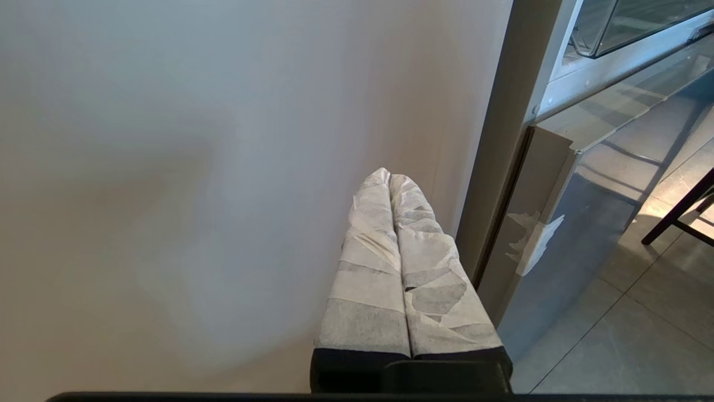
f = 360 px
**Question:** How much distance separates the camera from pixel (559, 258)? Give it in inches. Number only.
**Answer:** 22.3

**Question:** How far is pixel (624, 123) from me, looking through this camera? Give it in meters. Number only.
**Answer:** 0.398

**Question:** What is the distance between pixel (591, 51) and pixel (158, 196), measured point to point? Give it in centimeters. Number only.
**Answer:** 46.4

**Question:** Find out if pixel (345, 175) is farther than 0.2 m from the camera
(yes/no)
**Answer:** Yes.

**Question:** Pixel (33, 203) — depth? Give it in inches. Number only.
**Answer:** 6.9

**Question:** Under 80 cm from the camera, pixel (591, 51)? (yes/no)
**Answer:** Yes.

